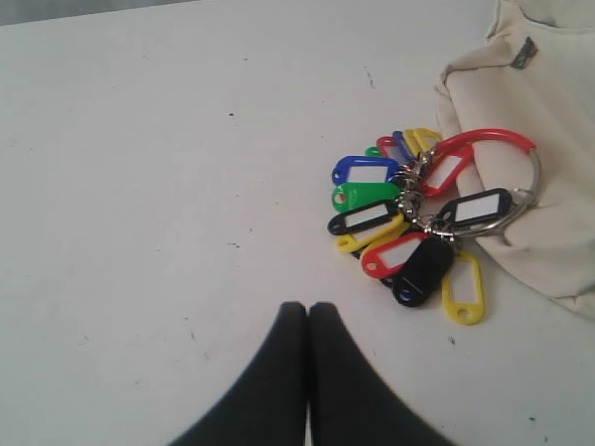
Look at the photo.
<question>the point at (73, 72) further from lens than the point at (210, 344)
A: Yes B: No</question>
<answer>A</answer>
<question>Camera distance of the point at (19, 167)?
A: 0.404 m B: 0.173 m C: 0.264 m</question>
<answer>A</answer>
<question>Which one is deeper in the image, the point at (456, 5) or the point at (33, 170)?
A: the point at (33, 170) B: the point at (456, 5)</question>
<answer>B</answer>
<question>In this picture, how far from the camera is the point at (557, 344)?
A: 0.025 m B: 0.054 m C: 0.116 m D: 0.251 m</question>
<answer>D</answer>
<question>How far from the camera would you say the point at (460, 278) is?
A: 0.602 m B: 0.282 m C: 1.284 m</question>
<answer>B</answer>
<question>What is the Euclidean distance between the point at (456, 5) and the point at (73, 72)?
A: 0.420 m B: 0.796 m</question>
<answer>A</answer>
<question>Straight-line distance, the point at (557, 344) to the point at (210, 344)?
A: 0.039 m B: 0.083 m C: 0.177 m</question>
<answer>C</answer>
